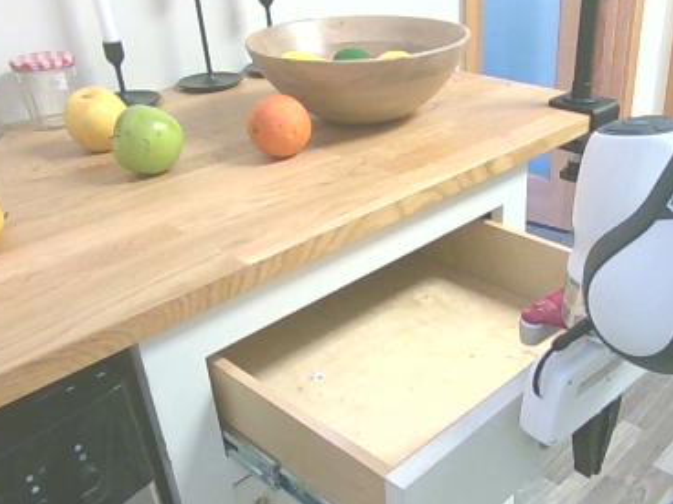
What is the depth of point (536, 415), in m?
0.574
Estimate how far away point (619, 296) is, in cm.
44.6
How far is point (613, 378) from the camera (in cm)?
62.0
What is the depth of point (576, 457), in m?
0.684
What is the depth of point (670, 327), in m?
0.427
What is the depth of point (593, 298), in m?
0.567
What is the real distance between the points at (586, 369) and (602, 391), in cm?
5.0
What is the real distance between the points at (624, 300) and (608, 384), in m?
0.193
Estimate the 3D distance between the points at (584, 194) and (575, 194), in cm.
1.5
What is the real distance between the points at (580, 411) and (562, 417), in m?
0.029
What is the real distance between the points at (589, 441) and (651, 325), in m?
0.255
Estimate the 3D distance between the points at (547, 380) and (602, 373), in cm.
6.9
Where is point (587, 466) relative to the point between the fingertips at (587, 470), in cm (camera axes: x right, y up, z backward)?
-0.4, 0.8, 1.8
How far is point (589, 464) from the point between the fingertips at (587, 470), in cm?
2.4
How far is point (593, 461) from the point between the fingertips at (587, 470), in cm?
3.1
